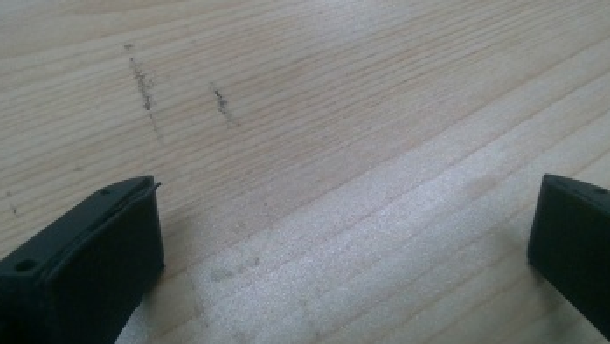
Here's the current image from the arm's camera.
depth from camera for the spot at (x=581, y=318)
[inches]

3.5 inches

Quick check: how far is the spot at (x=338, y=222) from the spot at (x=360, y=124)? [inches]

1.2 inches

How long would a straight line from the spot at (x=549, y=315) to the spot at (x=581, y=318) be? [inches]

0.3 inches

Estimate the distance between the camera and the spot at (x=184, y=173). [inches]

4.2 inches

does the camera sit more than 1 inch from the spot at (x=549, y=315)
True or false?

True

How far is the spot at (x=142, y=56) from where the picture was taken? [inches]

5.0 inches

